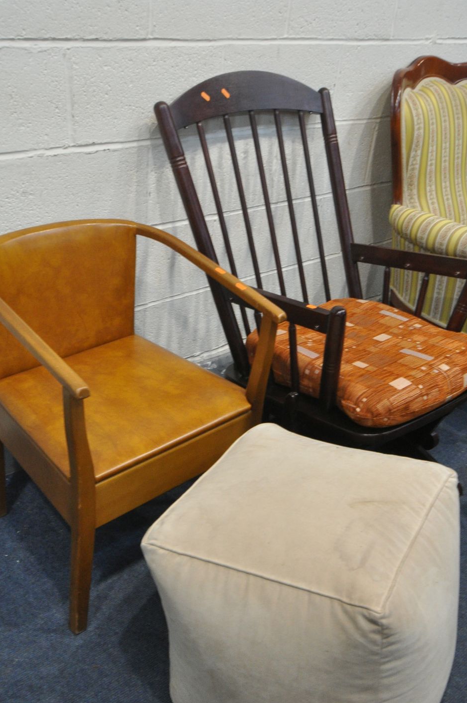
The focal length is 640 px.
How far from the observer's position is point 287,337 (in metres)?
1.65

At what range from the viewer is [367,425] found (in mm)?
1414

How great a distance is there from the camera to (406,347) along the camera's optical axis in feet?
5.35

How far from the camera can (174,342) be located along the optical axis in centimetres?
192

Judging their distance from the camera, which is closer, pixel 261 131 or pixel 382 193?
pixel 261 131

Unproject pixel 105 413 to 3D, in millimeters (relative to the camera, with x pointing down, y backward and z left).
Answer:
(127, -1302, 259)

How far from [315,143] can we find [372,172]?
298 millimetres

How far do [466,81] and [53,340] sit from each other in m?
1.63

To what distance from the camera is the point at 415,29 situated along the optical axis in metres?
2.11

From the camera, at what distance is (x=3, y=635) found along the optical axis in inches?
51.5

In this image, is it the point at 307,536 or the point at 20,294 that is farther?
the point at 20,294

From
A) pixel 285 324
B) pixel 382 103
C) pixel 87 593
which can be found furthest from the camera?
pixel 382 103

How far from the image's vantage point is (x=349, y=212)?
1.99m

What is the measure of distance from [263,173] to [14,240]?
0.72m

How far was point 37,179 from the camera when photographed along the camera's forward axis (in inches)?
58.5

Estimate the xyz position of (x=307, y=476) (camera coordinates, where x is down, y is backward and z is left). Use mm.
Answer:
(219, -1116, -129)

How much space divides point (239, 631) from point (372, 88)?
1.72 m

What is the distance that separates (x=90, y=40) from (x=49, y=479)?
95 cm

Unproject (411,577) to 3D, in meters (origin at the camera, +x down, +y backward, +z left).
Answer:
(0.34, -0.93, -0.26)

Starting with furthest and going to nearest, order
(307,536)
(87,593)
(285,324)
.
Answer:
(285,324), (87,593), (307,536)

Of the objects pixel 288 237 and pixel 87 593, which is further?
pixel 288 237

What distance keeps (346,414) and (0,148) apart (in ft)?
3.14

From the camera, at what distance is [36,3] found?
135 centimetres
